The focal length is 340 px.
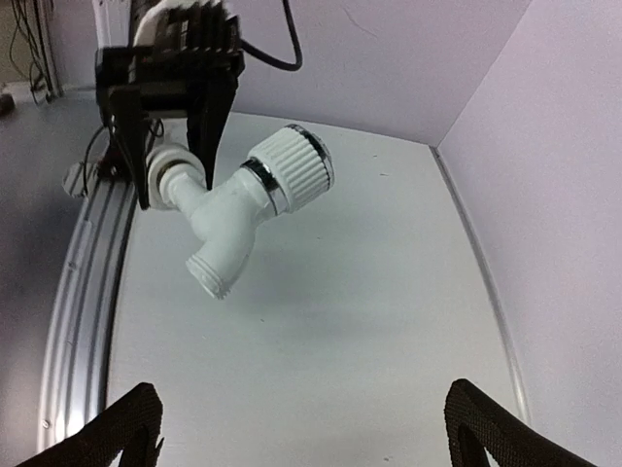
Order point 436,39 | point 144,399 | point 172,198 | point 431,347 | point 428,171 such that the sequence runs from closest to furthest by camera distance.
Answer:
point 144,399
point 172,198
point 431,347
point 436,39
point 428,171

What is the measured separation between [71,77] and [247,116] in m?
0.468

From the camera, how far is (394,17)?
0.606 m

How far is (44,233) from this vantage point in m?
0.456

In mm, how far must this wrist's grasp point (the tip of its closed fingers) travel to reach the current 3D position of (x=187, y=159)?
157

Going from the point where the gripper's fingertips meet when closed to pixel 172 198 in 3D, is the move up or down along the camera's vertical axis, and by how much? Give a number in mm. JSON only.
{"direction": "up", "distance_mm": 71}

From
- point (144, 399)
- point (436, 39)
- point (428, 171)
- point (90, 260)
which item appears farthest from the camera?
point (428, 171)

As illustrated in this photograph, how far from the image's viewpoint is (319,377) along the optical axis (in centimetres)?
46.3

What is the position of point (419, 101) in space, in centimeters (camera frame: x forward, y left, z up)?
(79.6, -30.2, 34.8)

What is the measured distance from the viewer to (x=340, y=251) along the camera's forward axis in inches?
23.71

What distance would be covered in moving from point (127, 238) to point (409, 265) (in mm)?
515

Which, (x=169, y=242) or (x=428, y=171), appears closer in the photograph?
(x=169, y=242)

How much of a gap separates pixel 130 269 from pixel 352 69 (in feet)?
2.064

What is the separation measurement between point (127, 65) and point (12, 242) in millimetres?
483

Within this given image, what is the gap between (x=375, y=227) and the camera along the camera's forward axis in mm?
658

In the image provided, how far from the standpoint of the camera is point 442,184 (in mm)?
805

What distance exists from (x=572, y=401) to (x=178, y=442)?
25.99 inches

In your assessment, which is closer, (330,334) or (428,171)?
(330,334)

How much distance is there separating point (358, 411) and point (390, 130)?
27.91 inches

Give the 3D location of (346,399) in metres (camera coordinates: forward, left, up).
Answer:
(0.452, -0.063, -0.243)

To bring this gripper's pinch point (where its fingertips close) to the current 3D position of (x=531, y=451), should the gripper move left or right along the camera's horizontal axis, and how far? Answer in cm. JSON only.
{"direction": "right", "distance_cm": 4.8}

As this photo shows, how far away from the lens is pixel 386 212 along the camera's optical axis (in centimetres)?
68.9

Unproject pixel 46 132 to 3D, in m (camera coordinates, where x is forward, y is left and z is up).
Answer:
(0.569, 0.572, 0.226)

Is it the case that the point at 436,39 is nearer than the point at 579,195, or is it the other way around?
the point at 579,195

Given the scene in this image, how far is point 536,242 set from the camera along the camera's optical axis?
0.576 m

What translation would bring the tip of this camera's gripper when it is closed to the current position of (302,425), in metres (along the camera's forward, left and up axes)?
(0.322, 0.004, -0.215)

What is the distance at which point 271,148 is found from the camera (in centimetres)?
15.1
